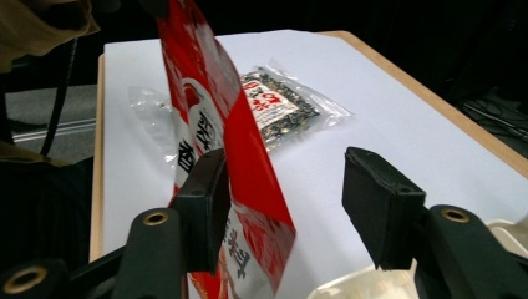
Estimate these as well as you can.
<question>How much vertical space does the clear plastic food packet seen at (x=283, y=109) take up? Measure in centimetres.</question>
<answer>About 1.6 cm.</answer>
